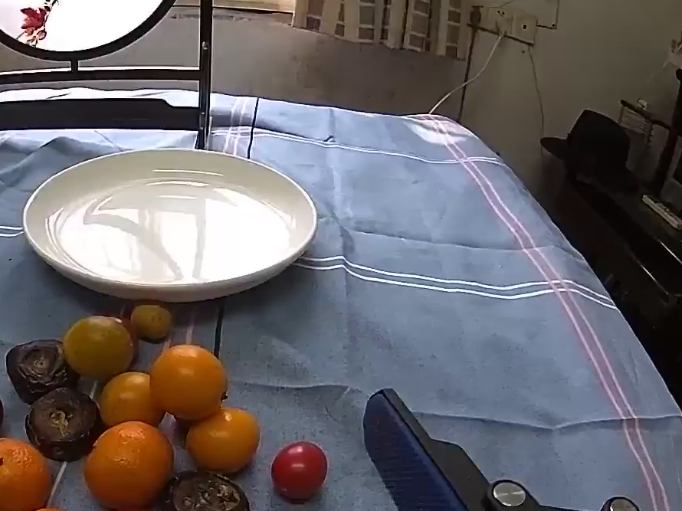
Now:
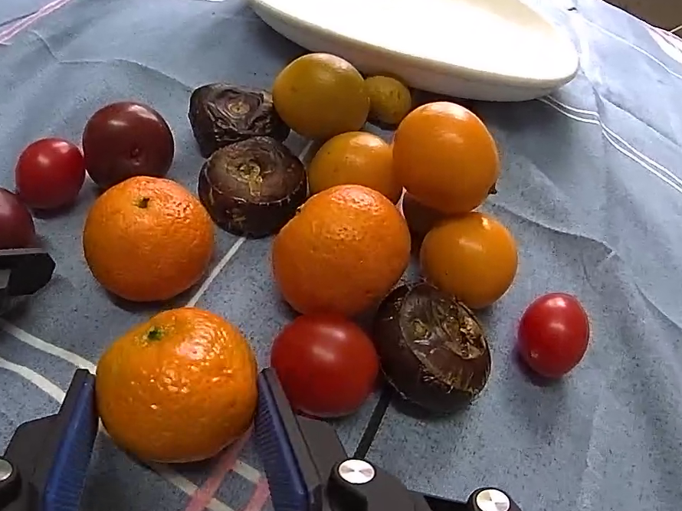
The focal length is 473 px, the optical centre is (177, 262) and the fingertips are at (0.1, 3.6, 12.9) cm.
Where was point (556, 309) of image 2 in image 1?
[295, 455]
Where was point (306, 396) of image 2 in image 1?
out of view
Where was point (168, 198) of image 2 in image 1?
[12, 452]
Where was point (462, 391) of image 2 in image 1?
out of view
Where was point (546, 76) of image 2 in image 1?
[279, 259]
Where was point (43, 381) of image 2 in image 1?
out of view
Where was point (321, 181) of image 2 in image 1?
[106, 417]
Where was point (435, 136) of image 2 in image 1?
[177, 373]
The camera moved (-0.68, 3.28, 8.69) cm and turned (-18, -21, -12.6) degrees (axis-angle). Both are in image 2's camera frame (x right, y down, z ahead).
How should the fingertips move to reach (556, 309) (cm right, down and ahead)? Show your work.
In image 1: (295, 455)
Lens distortion: too large to triangulate
Depth by eye ≈ 12.1 cm
Right of the camera ≈ 12.8 cm
Down from the camera ≈ 1.6 cm
Offset = (right, down, depth) - fingertips = (12.8, 1.6, 12.1) - (0.1, 3.6, 12.9) = (12.7, -2.0, -0.8) cm
If I closed now, would that point be between the fingertips? no
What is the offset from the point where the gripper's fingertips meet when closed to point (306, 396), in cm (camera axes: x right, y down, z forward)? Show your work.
In image 1: out of view, so can't triangulate
Depth by eye ≈ 12.0 cm
Right of the camera ≈ 3.5 cm
Down from the camera ≈ 3.6 cm
Offset = (right, down, depth) - fingertips = (3.5, 3.6, 12.0) - (0.1, 3.6, 12.9) = (3.4, 0.0, -0.9) cm
If I closed now, would that point be between the fingertips? maybe
